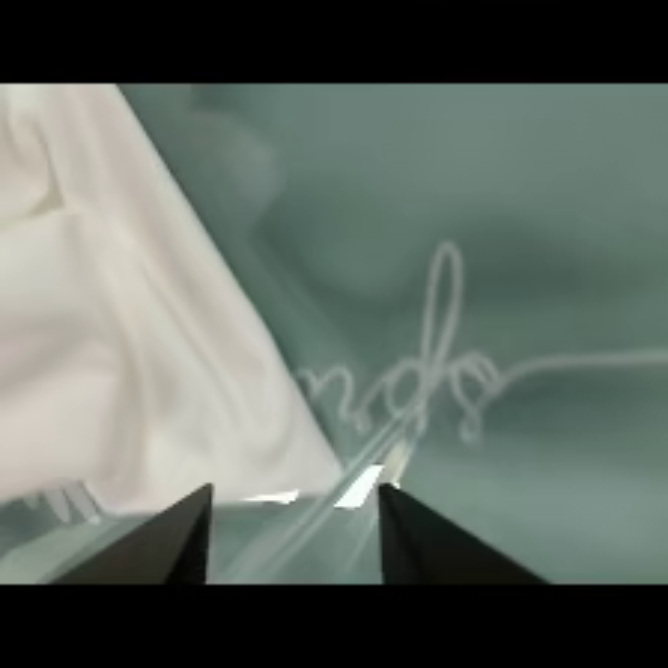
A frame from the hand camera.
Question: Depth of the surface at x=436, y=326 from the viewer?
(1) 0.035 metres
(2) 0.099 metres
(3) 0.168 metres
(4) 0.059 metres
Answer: 3

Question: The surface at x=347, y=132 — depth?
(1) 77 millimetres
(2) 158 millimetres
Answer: 2

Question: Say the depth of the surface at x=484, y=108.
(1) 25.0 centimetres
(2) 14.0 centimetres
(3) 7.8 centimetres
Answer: 2

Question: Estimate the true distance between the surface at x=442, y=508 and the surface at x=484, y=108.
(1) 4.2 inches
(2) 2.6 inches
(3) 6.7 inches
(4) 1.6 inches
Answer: 1

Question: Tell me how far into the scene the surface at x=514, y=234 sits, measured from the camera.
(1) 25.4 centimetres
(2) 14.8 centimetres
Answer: 2

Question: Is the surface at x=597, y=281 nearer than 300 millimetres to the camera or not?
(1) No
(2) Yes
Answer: 2

